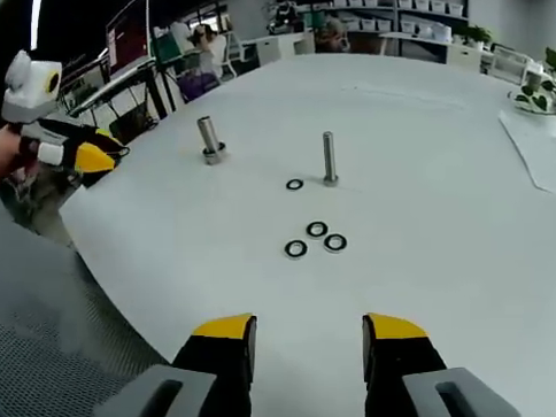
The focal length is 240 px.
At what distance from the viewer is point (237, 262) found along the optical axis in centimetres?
20.9

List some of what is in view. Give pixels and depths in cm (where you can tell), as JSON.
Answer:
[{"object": "thicker metal post", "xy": [210, 139], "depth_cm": 32.5}, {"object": "grey mesh chair", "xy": [43, 361]}, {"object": "thin upright threaded stud", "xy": [329, 157], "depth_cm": 23.8}, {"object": "round white table", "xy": [433, 165], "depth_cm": 25.1}]

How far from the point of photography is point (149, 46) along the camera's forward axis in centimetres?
52.1

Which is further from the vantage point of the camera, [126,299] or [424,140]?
[424,140]

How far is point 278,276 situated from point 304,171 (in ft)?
0.462

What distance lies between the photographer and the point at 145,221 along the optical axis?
28.1cm

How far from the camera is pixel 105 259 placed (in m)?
0.245

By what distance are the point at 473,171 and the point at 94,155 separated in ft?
1.457

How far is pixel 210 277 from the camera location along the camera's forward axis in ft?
0.661

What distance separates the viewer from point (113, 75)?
66.8 centimetres

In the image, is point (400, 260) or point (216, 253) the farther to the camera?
point (216, 253)

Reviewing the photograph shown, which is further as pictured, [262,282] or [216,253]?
[216,253]

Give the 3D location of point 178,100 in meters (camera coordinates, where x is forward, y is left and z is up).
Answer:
(2.112, 1.010, 1.069)

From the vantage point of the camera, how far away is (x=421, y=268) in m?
0.165

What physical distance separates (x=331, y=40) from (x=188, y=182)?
415.6 centimetres

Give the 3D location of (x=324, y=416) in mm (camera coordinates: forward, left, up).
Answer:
(105, -25, -127)

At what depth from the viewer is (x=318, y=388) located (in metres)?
0.120

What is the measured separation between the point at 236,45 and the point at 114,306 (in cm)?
413.1
